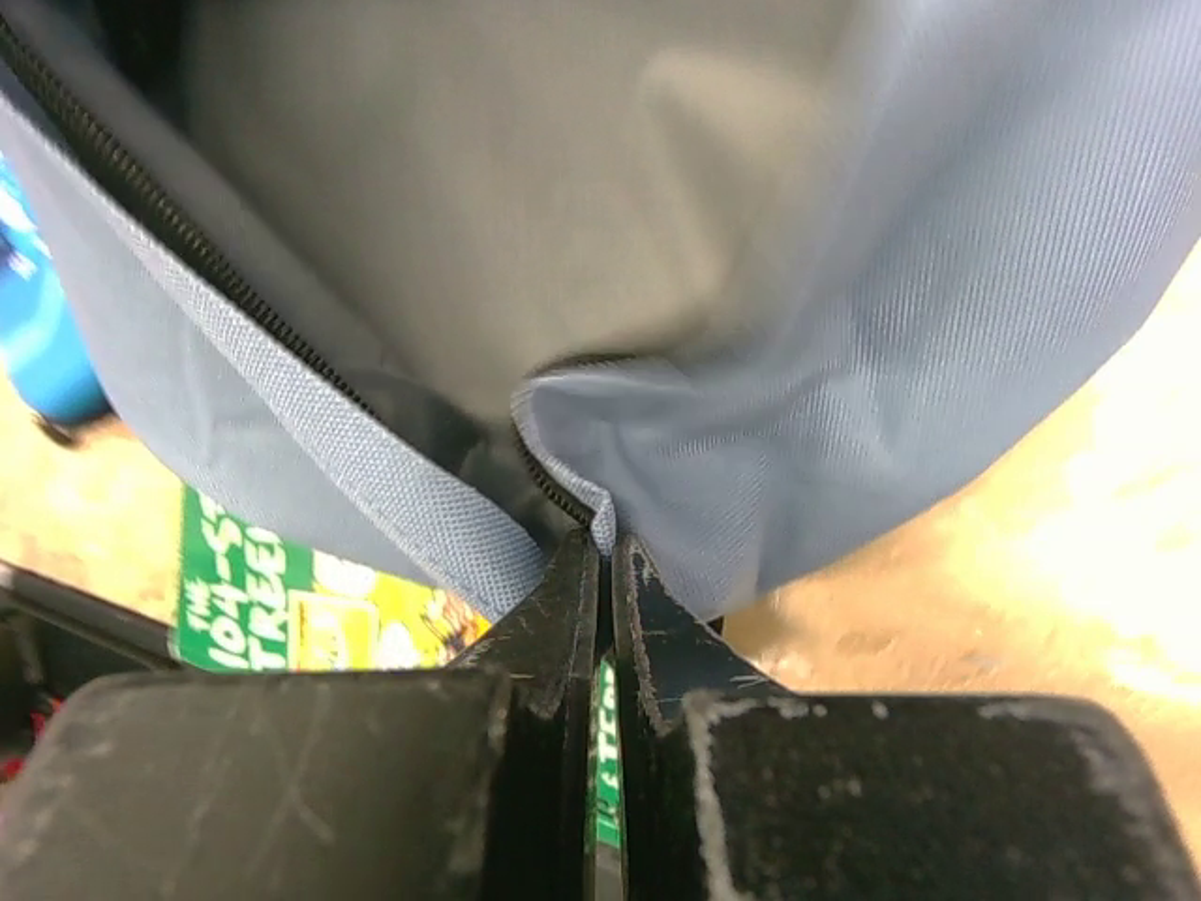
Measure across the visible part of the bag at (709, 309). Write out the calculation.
Real size ≈ 24.7 cm
Edge pixels: (74, 309), (1149, 309)
Apparent size = 1149 - 74 = 1075 px
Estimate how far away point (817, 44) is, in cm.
18.6
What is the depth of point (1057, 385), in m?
0.167
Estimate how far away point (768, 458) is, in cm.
17.3
